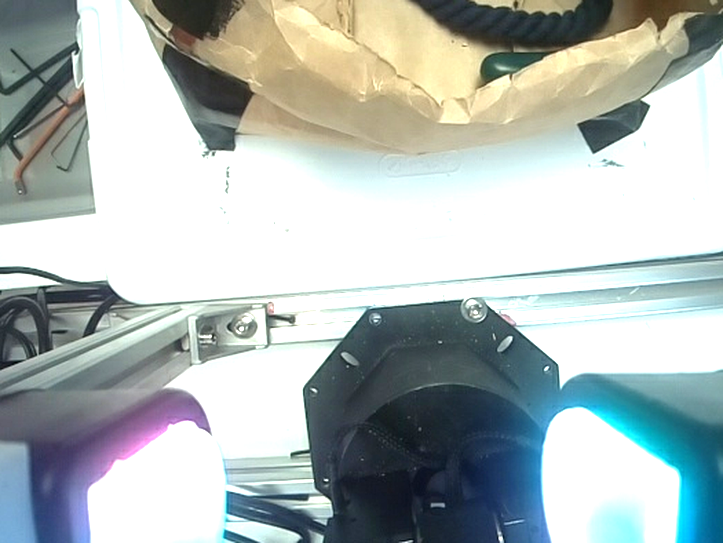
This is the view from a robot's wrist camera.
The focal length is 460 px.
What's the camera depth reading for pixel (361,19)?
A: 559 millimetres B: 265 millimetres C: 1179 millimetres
B
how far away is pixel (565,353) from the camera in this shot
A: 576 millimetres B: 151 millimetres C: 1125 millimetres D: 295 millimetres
D
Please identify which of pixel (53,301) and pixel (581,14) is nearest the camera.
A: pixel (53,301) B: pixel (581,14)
B
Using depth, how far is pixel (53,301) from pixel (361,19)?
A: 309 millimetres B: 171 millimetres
A
